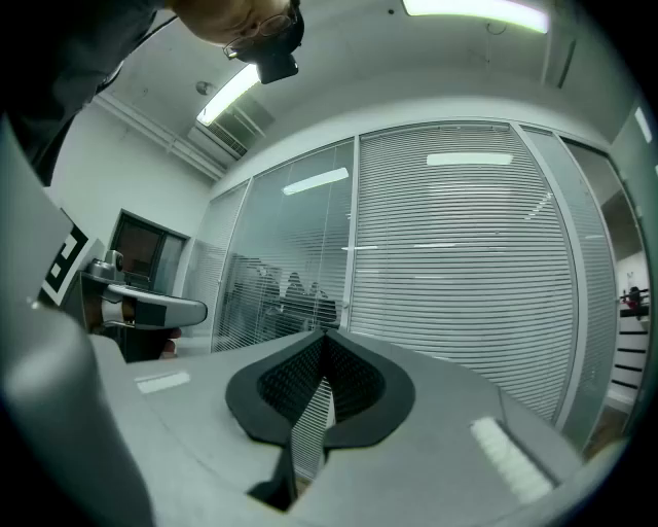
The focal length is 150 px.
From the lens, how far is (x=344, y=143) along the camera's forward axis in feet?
3.180

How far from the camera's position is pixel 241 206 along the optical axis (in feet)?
4.230

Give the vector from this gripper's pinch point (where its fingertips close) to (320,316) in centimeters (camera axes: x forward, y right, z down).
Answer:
(62.7, -4.0, 22.4)

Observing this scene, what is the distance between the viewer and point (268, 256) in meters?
0.985

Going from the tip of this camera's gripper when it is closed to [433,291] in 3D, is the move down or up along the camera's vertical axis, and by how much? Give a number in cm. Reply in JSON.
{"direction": "down", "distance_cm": 7.5}

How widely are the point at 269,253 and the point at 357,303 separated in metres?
0.651

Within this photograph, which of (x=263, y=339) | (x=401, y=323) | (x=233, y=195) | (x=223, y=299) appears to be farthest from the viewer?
(x=233, y=195)

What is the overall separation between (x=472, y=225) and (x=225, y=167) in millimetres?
2987

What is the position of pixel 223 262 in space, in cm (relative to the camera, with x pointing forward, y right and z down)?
(116.7, -90.1, 2.6)

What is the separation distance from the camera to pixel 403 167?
29.19 inches

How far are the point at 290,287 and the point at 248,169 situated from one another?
5.067 feet

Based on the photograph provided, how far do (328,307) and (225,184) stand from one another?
6.834ft

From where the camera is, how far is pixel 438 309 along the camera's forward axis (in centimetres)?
52.3

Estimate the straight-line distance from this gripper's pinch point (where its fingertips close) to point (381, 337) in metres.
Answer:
0.596

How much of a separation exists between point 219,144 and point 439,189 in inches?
108.73

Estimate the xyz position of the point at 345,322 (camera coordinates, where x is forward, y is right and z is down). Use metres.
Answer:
(0.648, 0.070, 0.274)

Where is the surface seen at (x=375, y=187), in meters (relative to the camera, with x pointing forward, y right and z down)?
(0.786, 0.251, -0.394)

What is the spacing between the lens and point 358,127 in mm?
962

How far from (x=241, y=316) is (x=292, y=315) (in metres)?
0.458

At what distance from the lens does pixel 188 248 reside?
175.7 centimetres

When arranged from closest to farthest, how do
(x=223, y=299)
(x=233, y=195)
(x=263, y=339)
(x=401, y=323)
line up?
(x=401, y=323)
(x=263, y=339)
(x=223, y=299)
(x=233, y=195)

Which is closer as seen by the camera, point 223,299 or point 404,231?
point 404,231

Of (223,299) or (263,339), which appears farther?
(223,299)

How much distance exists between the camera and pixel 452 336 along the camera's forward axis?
18.48 inches

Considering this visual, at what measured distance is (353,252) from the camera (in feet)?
2.338

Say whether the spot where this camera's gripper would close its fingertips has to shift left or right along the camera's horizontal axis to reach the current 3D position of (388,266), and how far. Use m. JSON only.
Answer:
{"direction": "right", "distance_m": 0.264}

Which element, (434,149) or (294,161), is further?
(294,161)
